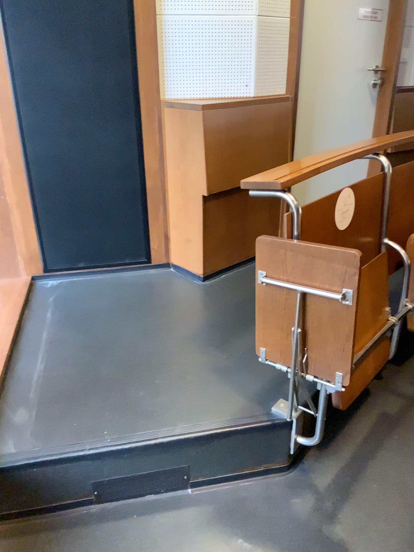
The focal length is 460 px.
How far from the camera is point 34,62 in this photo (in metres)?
2.07

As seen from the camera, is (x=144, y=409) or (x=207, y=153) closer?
(x=144, y=409)

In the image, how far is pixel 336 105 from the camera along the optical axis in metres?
2.88

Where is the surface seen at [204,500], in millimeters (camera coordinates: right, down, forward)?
(-4, 748, 1502)

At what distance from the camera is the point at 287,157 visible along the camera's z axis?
8.63ft

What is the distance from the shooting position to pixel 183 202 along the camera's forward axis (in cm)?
238

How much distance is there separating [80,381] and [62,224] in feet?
3.26

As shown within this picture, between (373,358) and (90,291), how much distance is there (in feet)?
4.59

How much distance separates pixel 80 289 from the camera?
94.1 inches

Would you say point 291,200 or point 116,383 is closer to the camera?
point 291,200

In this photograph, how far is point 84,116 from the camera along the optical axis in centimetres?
220

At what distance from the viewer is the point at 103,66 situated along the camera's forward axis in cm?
213

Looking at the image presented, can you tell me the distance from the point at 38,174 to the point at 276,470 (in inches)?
67.2

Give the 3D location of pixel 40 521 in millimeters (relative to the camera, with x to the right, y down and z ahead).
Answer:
(-516, 788, 1445)

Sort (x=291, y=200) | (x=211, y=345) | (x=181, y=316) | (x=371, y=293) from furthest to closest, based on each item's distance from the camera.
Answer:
(x=181, y=316) > (x=211, y=345) > (x=371, y=293) > (x=291, y=200)

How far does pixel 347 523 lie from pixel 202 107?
1.75 metres

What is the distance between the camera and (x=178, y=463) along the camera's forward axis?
150 cm

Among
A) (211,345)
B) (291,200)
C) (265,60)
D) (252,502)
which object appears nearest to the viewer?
(291,200)

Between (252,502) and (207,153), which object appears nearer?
(252,502)

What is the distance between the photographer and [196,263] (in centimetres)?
244

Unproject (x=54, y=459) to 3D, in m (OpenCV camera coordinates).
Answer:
(-0.46, 0.57, 1.38)

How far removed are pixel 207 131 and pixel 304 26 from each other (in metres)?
0.96

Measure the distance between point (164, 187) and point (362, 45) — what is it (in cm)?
158
